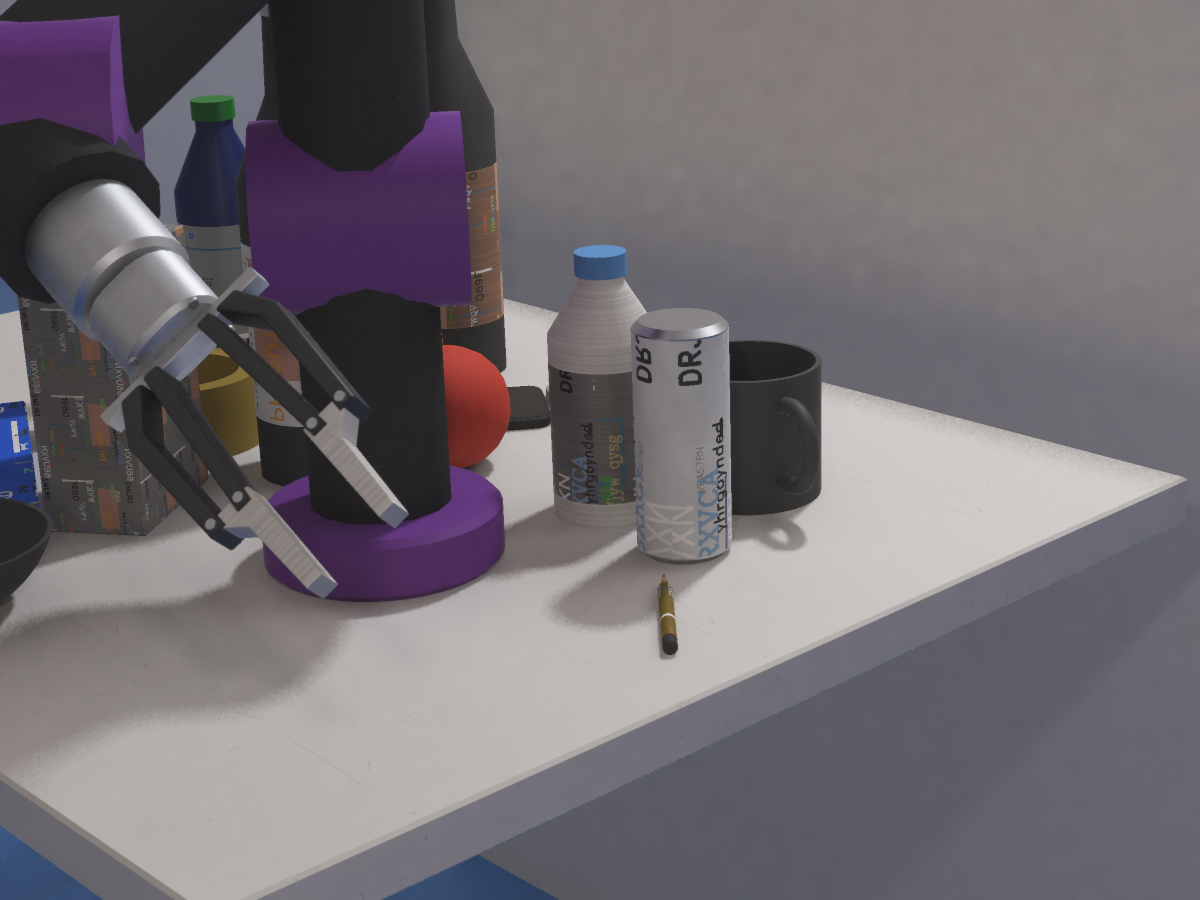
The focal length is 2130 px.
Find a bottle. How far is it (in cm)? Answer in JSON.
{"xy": [594, 394], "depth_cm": 120.0}
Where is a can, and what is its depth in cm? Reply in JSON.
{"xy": [682, 435], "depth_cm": 114.2}
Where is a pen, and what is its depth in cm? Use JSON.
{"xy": [667, 617], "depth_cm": 108.4}
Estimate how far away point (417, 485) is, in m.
1.15
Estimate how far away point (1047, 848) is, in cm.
161.7
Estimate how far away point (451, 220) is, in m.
1.09
